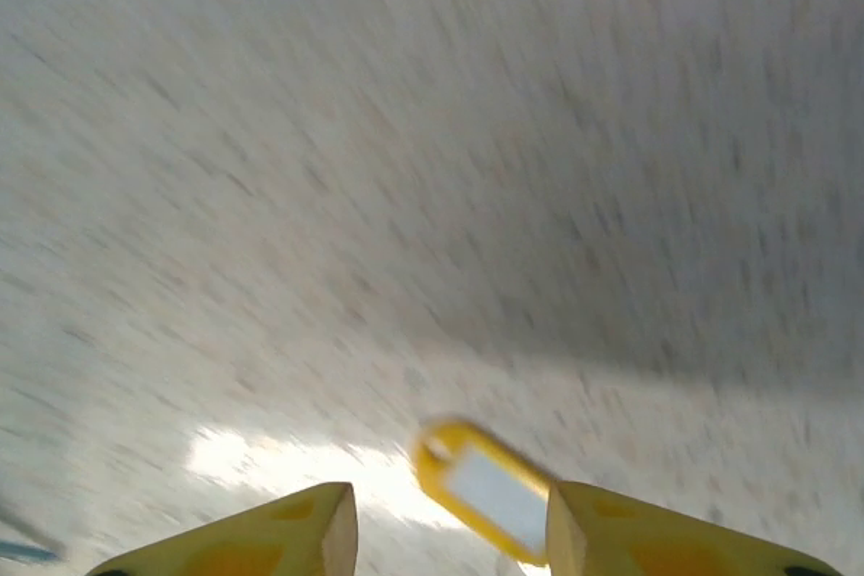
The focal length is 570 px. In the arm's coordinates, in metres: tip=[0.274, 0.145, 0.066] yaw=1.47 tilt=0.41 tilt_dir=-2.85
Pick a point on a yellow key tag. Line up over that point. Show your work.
Yellow key tag: at (467, 472)
Spot straight below the gripper: (485, 416)
Offset right in the picture ~ -0.006 m
Offset up in the picture ~ -0.015 m
Picture right, in the arm's axes = (cos(yaw), sin(yaw)) = (cos(1.47), sin(1.47)) = (0.101, 0.995)
Picture up, in the arm's axes = (-sin(yaw), cos(yaw)) = (-0.995, 0.101)
Move = offset right * picture right + offset up * picture up = -0.006 * (0.101, 0.995) + (-0.015) * (-0.995, 0.101) = (0.014, -0.007) m
Goal = tip + move = (0.274, 0.145) + (0.014, -0.007) = (0.288, 0.138) m
Distance to move = sqrt(0.014**2 + (-0.007)**2) = 0.016 m
Lined up already (within 0.02 m)? 0.016 < 0.02, so yes
